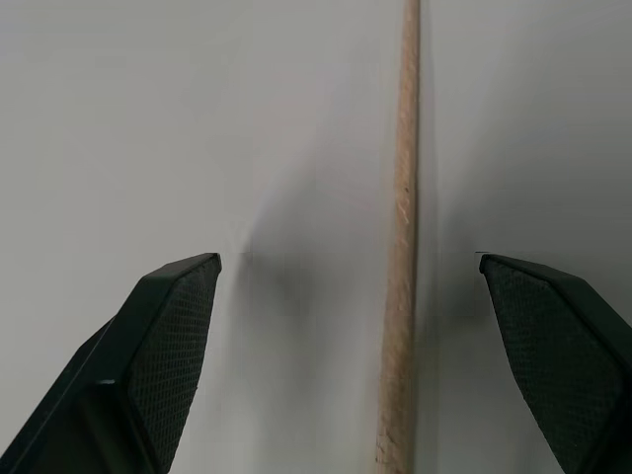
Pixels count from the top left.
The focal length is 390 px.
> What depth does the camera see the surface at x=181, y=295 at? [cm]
7.3
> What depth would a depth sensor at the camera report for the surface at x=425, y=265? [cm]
11.3
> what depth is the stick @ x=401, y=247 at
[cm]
11.4
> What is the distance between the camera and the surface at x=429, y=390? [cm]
10.1
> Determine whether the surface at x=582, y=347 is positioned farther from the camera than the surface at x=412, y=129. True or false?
false
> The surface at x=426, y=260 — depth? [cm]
11.4
